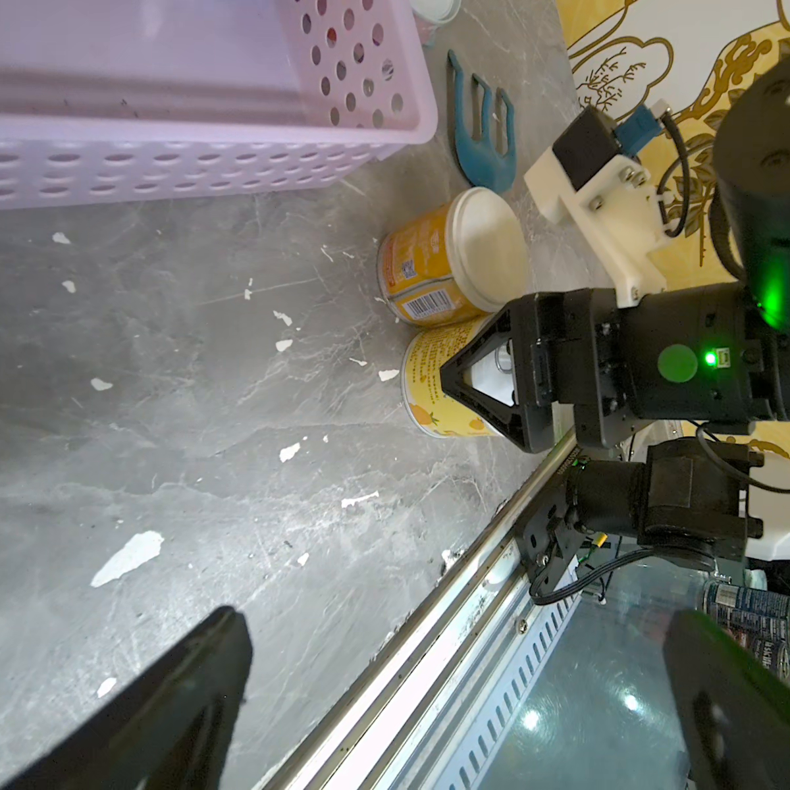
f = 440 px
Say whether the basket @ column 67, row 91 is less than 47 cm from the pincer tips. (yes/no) Yes.
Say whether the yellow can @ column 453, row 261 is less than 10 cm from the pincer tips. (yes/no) No.
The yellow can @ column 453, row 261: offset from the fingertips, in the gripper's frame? 0.3 cm to the right, 3.5 cm up, 18.1 cm forward.
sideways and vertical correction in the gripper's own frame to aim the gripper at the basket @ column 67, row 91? 15.6 cm to the left, 10.6 cm up.
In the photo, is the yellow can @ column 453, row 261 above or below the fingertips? Above.
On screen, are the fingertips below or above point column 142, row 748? Above.
